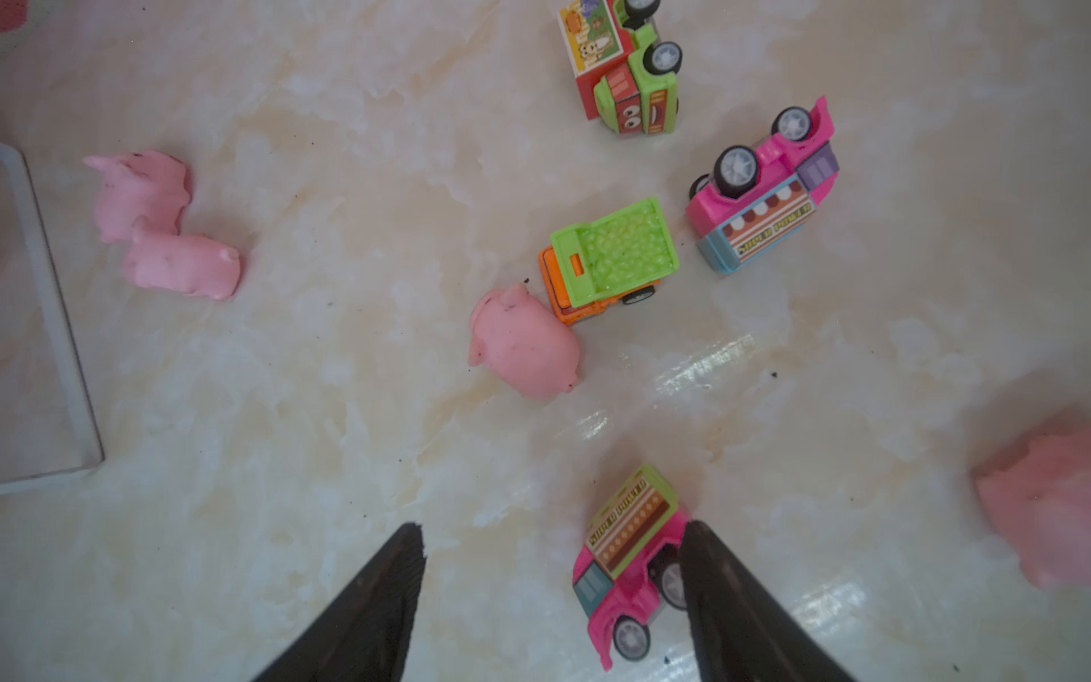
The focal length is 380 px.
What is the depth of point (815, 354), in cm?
13.7
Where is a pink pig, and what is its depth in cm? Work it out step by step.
Pixel: (524, 342)
Edge pixels: (473, 312), (575, 368)
Size in pixels = sqrt((575 - 473)^2 + (368 - 312)^2) = 116 px
Actual size: about 4.3 cm
Depth = focal length * actual size / size in pixels = 380 * 4.3 / 116 = 14.1 cm
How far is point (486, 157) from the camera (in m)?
0.174
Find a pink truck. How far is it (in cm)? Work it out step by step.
Pixel: (767, 186)
Edge pixels: (743, 145), (798, 227)
Size in pixels = sqrt((798 - 743)^2 + (227 - 145)^2) = 99 px
Actual size: about 3.0 cm
Depth = focal length * actual size / size in pixels = 380 * 3.0 / 99 = 11.5 cm
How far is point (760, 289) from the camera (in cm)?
14.4
